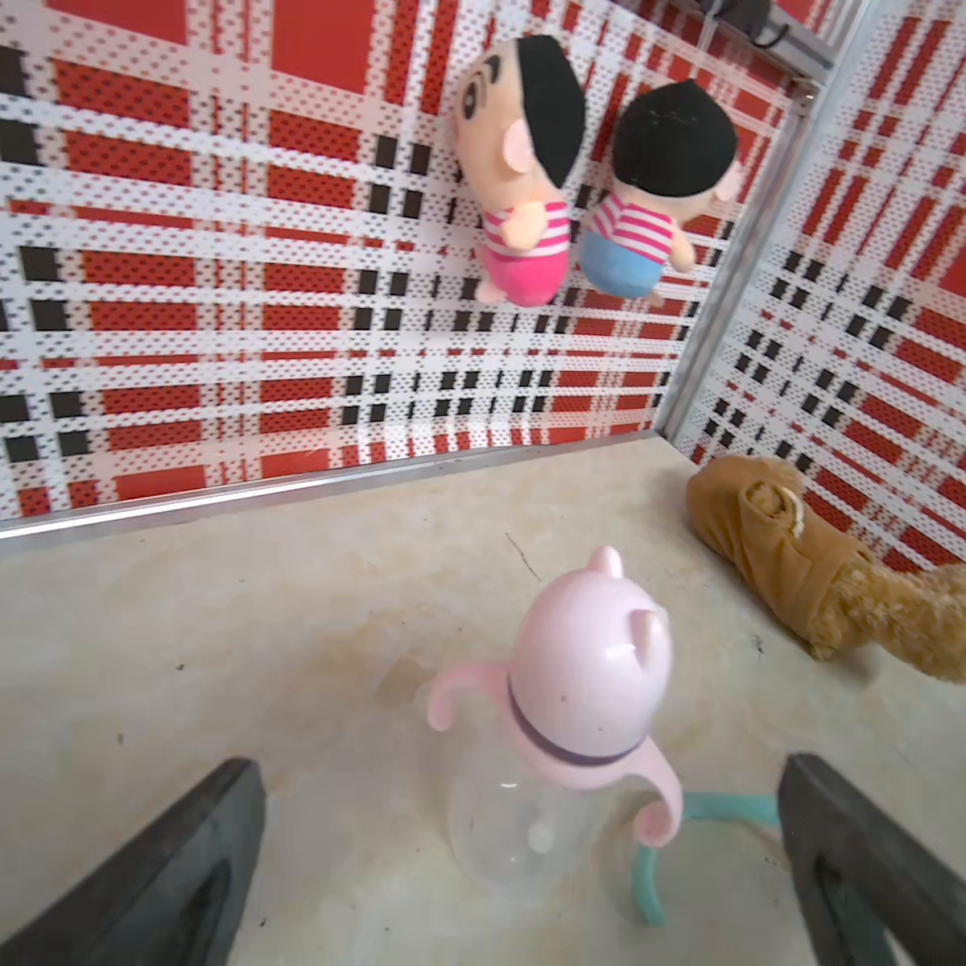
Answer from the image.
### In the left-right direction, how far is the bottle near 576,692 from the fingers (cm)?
right by 2.3

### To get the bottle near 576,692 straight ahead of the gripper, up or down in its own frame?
down

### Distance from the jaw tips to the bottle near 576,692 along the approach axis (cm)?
8.9

